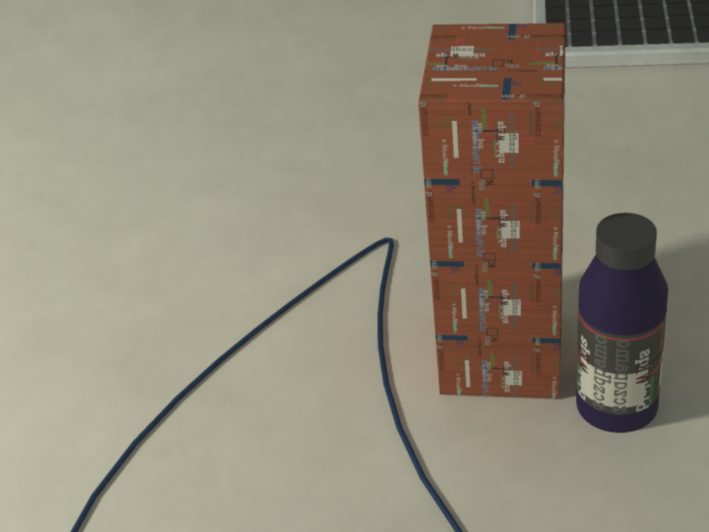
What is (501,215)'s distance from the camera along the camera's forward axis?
0.657 m

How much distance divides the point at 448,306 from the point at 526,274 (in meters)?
0.048

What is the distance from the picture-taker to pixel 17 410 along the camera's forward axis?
773mm

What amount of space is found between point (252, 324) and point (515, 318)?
0.186 m

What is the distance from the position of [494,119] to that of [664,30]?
427mm

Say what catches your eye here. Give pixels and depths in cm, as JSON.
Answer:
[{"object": "box", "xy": [495, 205], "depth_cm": 65.3}]

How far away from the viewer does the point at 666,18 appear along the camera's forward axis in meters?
1.014

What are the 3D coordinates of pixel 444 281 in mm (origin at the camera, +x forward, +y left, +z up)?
(692, -48, -8)

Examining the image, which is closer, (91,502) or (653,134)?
(91,502)

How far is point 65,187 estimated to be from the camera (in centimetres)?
94.1

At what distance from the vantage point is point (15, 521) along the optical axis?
0.708 m

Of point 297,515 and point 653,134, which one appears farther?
point 653,134

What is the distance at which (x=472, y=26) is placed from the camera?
0.666 meters

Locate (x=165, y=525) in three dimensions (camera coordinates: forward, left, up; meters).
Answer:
(0.696, 0.101, -0.139)

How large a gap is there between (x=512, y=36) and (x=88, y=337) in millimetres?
337

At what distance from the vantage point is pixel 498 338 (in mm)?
713

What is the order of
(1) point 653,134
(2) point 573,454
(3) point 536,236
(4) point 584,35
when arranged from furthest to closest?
(4) point 584,35 > (1) point 653,134 > (2) point 573,454 > (3) point 536,236

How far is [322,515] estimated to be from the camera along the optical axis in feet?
2.269
